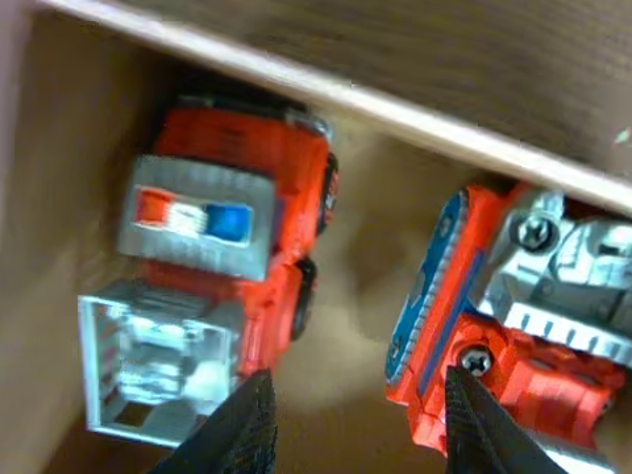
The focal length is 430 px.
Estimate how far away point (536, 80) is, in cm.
16.5
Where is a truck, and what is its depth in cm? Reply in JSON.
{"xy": [225, 225], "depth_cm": 11.0}
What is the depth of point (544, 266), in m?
0.121
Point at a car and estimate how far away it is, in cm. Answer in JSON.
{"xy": [522, 316], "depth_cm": 11.8}
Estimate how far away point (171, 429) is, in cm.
11.8
